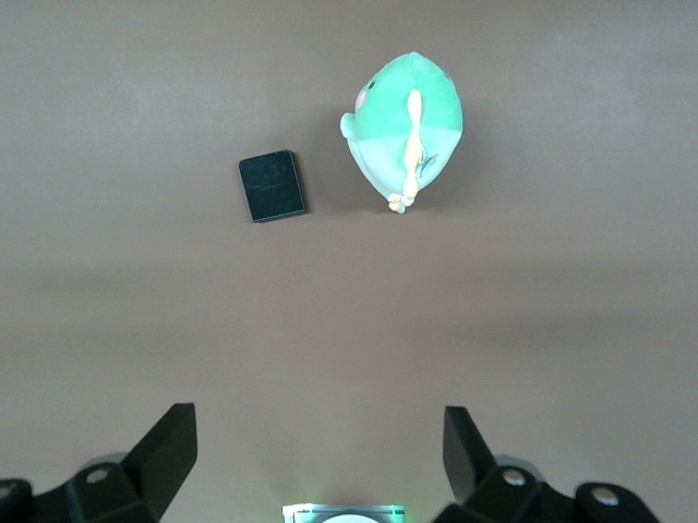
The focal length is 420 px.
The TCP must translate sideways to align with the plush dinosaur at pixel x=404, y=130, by 59 mm right.
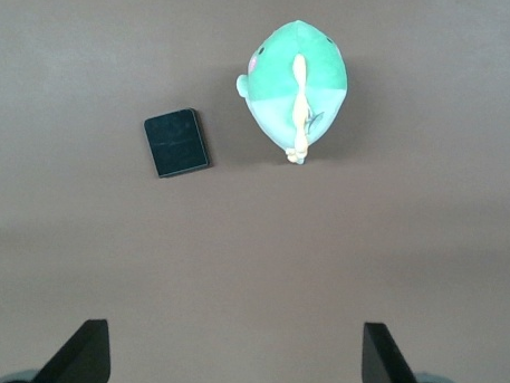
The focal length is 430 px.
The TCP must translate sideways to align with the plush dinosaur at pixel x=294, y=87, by 38 mm right.
